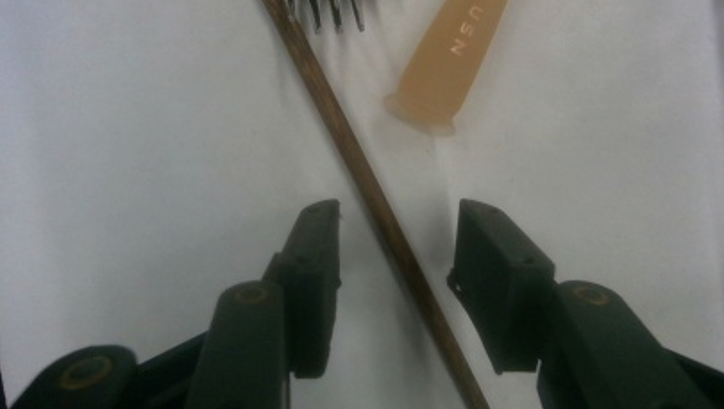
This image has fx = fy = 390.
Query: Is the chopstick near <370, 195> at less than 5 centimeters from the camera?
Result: No.
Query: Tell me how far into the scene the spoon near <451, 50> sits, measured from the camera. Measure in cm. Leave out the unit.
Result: 9.9
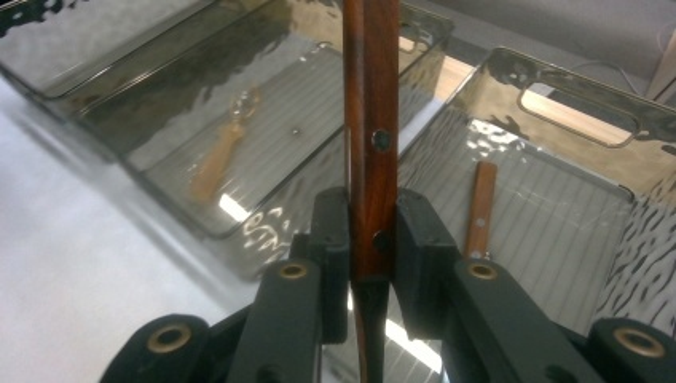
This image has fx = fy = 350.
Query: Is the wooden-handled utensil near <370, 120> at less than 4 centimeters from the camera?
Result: No.
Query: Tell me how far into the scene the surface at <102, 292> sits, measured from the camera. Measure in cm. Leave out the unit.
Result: 24.2
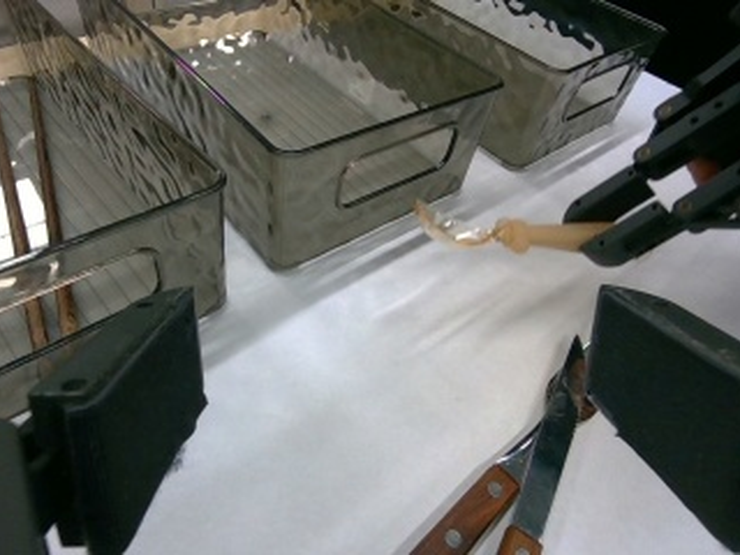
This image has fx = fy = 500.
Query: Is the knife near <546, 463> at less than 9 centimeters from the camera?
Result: No.
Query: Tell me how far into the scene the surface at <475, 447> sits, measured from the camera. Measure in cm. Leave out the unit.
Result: 21.8
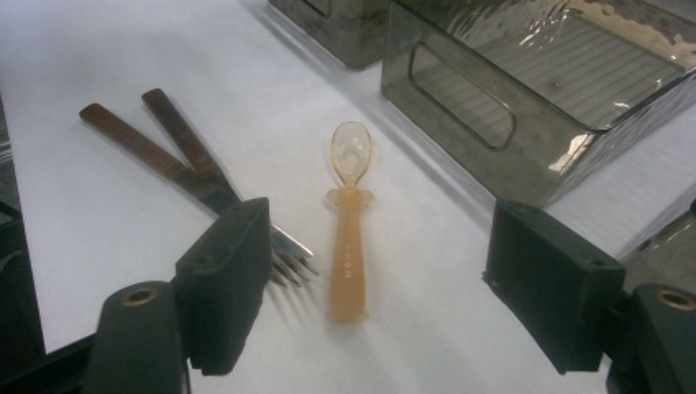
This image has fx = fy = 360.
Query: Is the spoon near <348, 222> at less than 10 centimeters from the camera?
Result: No.
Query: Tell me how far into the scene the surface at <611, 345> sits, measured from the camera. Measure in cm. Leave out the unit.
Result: 6.6
